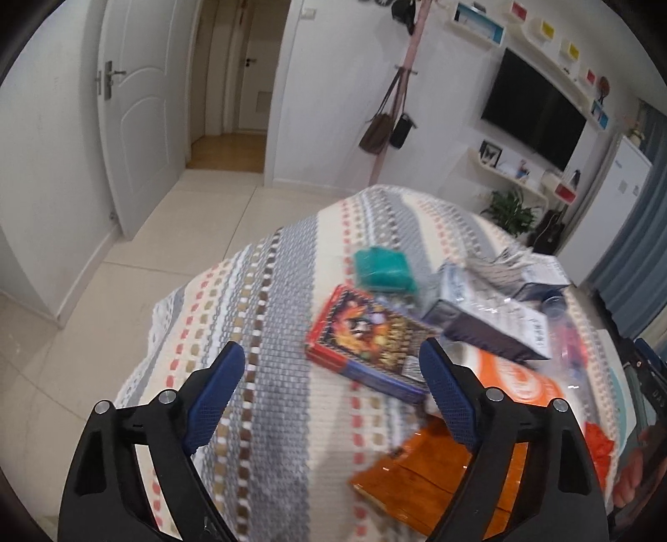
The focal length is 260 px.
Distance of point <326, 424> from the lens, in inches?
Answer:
5.5 inches
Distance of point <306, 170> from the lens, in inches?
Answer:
65.3 inches
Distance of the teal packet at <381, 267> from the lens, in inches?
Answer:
8.2 inches
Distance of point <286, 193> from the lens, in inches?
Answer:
67.2 inches
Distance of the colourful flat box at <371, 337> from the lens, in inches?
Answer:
6.6 inches
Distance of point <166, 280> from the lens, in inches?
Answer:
40.3 inches
